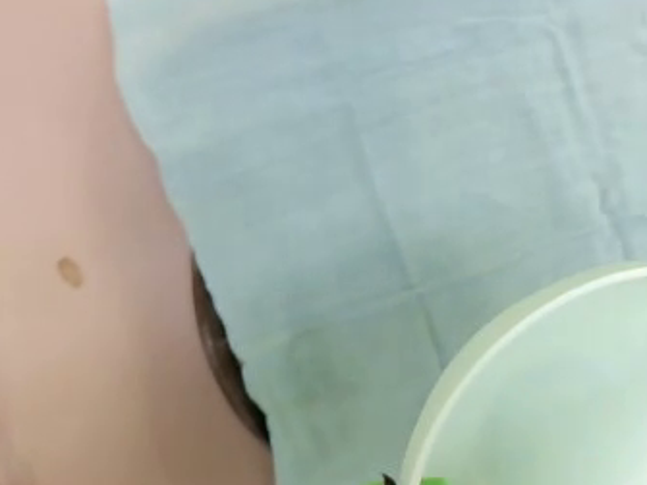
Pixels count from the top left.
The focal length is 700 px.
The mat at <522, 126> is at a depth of 13.0 inches.
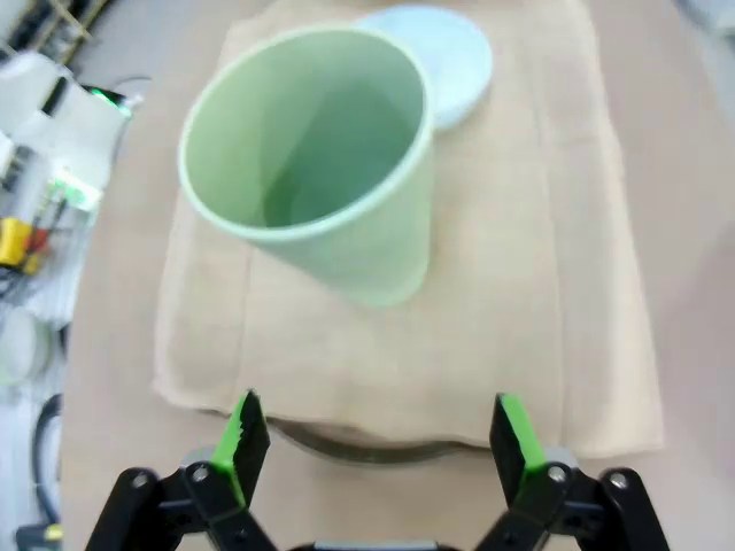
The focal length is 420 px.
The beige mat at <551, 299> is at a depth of 9.4 inches.
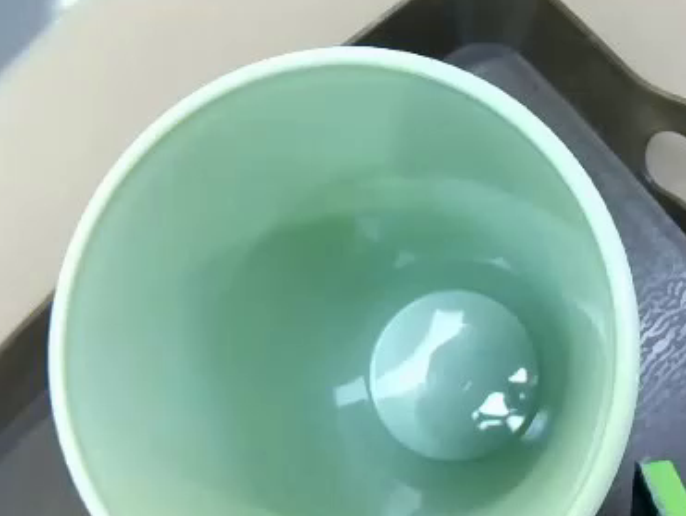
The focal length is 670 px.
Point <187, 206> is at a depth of 4.3 inches.
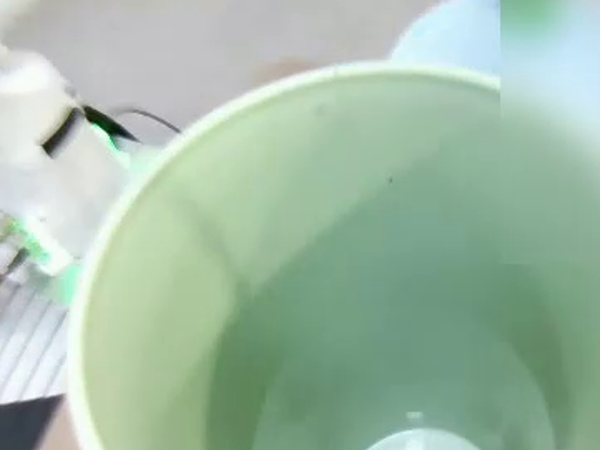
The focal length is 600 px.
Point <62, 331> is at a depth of 26.0 inches.
